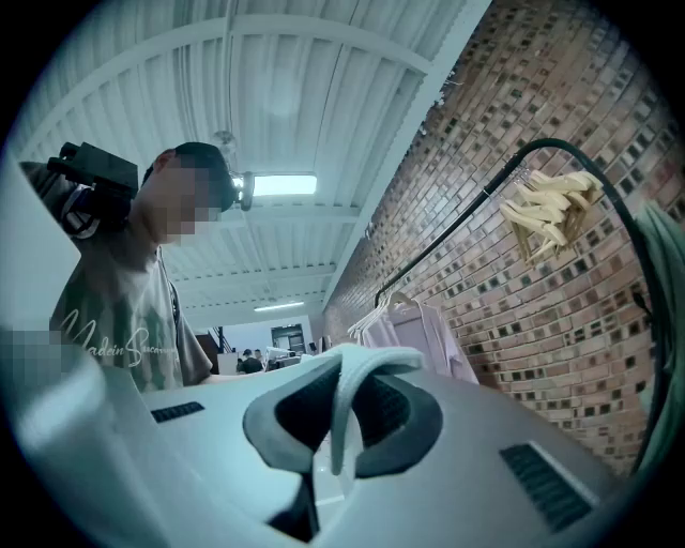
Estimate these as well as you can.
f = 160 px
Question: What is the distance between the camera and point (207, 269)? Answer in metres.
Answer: About 2.4 m.

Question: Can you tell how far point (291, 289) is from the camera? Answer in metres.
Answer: About 3.9 m.

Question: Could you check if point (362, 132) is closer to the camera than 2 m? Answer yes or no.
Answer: Yes.

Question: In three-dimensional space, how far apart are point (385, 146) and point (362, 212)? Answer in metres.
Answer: About 0.8 m.

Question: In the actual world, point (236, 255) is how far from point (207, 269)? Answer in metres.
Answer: About 0.7 m.

